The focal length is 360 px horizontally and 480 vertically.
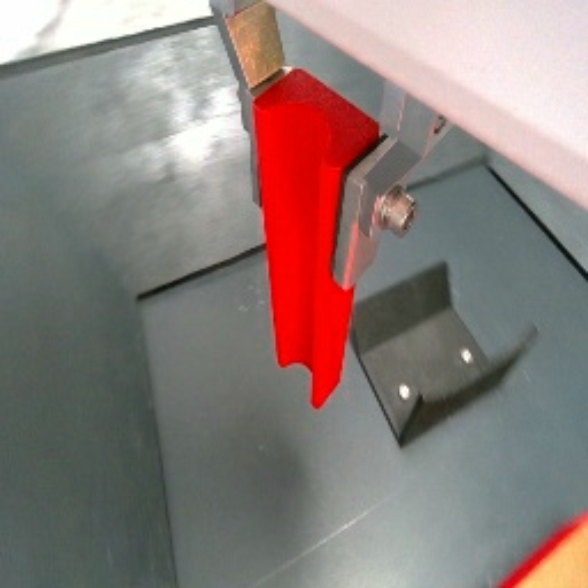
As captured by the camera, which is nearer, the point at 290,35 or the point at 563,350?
the point at 563,350

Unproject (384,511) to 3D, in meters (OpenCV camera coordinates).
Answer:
(0.083, 0.138, 0.305)

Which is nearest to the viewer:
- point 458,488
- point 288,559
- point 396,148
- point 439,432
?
point 396,148

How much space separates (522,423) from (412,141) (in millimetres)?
325

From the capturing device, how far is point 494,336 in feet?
1.26

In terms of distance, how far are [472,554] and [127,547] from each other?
0.27m

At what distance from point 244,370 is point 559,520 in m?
0.29

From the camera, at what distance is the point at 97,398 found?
302mm

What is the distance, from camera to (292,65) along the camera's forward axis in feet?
1.44

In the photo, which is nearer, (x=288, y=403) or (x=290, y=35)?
(x=288, y=403)

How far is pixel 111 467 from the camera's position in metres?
0.28

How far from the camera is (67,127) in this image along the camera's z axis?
374 millimetres

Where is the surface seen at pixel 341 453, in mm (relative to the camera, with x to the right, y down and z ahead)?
(49, 108, 328)

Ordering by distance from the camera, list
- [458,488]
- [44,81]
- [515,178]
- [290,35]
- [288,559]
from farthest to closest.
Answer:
[515,178]
[290,35]
[44,81]
[458,488]
[288,559]

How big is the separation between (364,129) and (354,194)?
0.066 ft

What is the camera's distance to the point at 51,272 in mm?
331

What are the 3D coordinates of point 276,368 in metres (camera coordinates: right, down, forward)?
(-0.011, 0.056, 0.369)

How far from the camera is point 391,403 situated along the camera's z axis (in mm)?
344

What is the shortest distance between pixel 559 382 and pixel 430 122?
36.4cm

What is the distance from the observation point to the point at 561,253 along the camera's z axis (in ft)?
1.45

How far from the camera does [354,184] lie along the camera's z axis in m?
0.12

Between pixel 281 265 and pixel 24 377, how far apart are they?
214mm

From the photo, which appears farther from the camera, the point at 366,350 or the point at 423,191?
the point at 423,191
